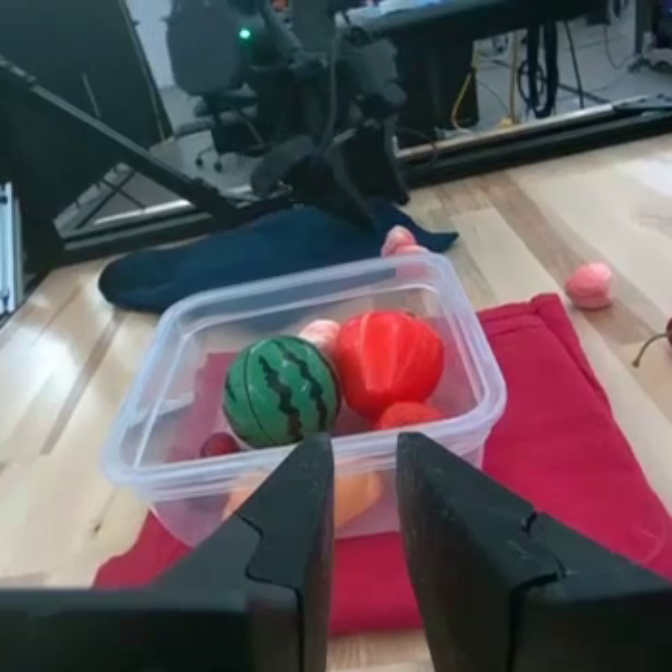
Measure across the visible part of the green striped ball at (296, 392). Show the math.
Actual size ≈ 5.7 cm
Edges: (223, 392), (336, 392)
Apparent size = 336 − 223 = 113 px
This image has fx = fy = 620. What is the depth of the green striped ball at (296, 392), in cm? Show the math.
Depth = focal length × actual size ÷ apparent size = 620 × 5.7 ÷ 113 = 31.3 cm
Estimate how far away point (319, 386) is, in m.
0.308
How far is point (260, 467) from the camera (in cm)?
23.7
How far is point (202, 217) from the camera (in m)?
0.723
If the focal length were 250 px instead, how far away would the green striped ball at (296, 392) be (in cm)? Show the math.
Depth = focal length × actual size ÷ apparent size = 250 × 5.7 ÷ 113 = 12.6 cm
